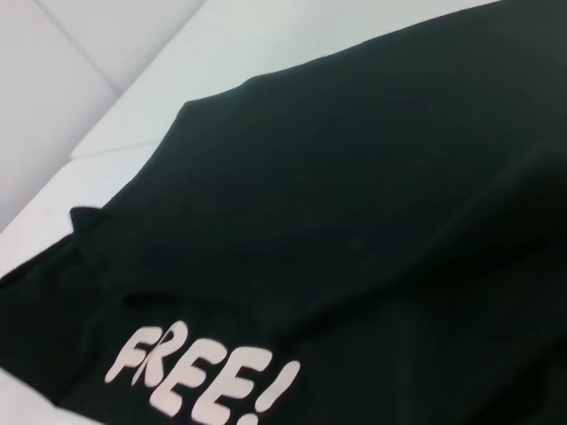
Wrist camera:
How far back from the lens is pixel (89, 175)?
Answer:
77.7 centimeters.
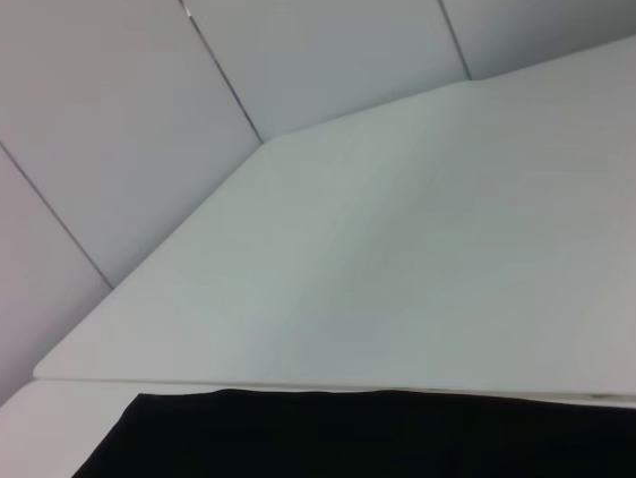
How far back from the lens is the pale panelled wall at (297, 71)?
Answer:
112.7 centimeters.
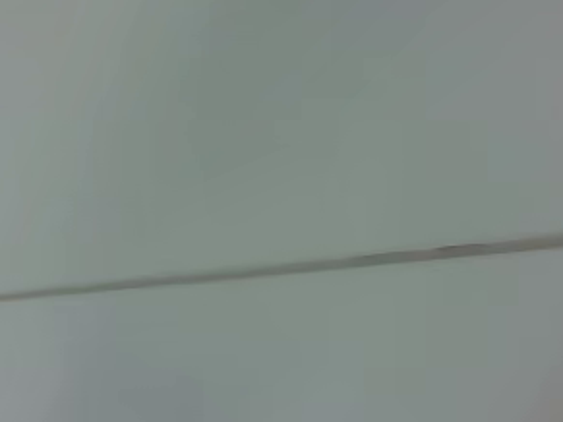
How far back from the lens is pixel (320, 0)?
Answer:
54.2 centimeters.
